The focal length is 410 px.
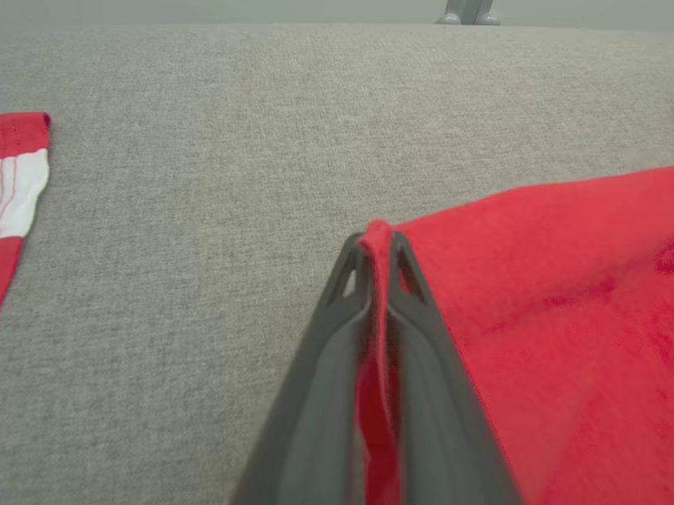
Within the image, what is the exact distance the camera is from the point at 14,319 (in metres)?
0.134

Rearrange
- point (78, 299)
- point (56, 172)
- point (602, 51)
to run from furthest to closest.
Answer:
1. point (602, 51)
2. point (56, 172)
3. point (78, 299)

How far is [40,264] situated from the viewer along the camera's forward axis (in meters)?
0.145

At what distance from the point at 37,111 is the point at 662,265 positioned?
0.285 meters

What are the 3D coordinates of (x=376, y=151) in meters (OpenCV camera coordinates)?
(0.019, -0.048, 0.185)

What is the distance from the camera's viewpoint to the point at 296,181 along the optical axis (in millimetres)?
171

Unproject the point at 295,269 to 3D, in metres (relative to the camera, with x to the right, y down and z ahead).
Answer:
(-0.014, 0.006, 0.148)

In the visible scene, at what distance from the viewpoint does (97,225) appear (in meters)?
0.155

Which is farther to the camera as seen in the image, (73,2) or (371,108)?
(73,2)

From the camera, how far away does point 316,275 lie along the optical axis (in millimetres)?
147

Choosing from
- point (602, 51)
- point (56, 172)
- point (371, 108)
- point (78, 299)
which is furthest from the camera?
point (602, 51)

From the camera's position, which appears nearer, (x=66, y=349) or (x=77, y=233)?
(x=66, y=349)

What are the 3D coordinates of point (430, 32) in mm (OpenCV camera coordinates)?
(68, -160, 280)

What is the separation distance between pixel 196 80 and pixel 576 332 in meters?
0.212

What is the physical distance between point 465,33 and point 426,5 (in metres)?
0.317

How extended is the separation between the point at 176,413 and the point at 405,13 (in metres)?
0.589

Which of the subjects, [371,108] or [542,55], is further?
[542,55]

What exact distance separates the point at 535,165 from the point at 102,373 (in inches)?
7.57

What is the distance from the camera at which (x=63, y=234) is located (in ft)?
0.499

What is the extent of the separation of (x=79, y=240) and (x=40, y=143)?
5.6 cm

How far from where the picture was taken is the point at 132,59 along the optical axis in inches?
8.84

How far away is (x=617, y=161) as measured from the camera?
0.192m

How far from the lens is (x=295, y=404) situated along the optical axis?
63 millimetres
